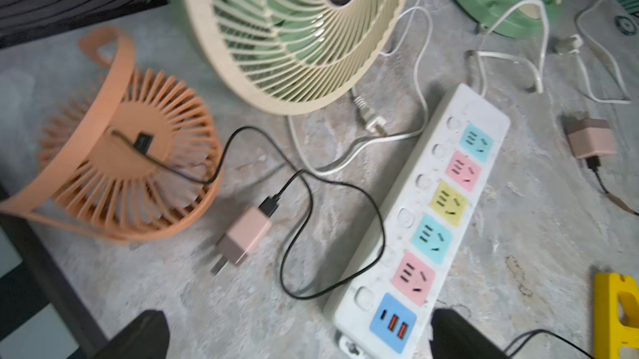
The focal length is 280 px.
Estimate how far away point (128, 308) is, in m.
0.228
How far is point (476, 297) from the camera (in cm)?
28.6
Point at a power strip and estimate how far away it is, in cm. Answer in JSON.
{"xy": [380, 310], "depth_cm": 23.6}
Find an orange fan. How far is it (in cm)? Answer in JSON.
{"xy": [124, 201], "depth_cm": 19.6}
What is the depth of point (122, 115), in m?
0.210
